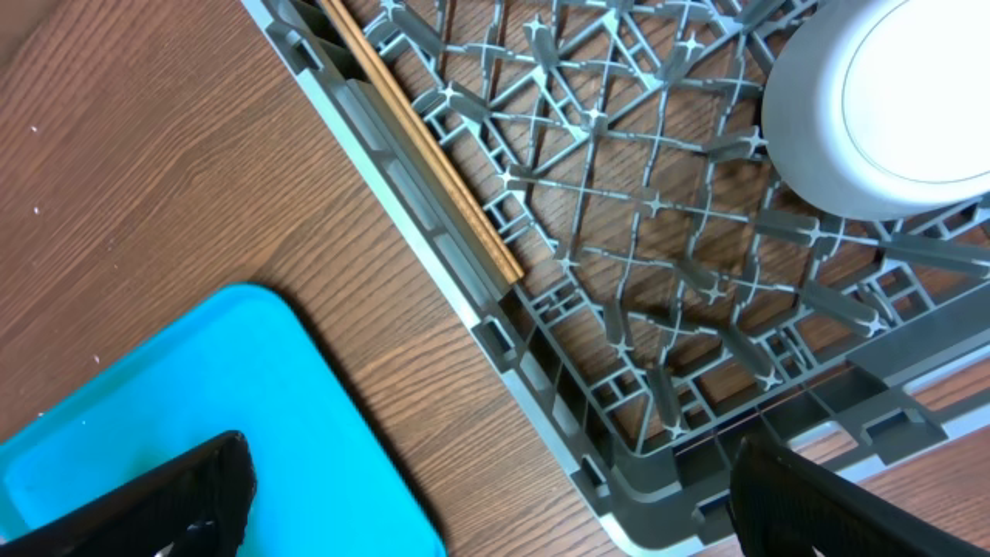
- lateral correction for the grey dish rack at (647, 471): Right.
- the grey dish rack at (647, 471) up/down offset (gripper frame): 18.1 centimetres down.
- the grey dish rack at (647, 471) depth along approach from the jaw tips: 17.4 centimetres.
